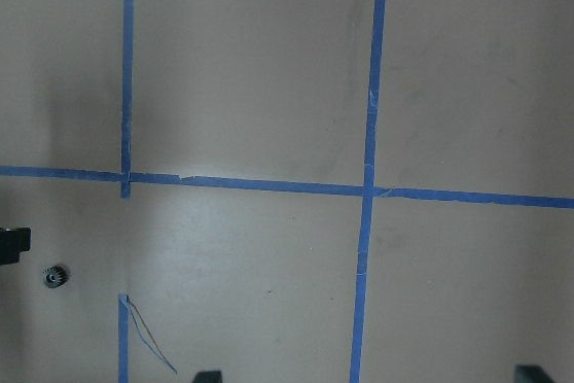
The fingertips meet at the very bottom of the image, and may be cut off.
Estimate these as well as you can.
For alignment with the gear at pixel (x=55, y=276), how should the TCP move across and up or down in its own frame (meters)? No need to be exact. 0.30 meters to the left; 0.05 meters down
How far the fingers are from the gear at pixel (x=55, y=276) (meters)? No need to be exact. roughly 0.45 meters
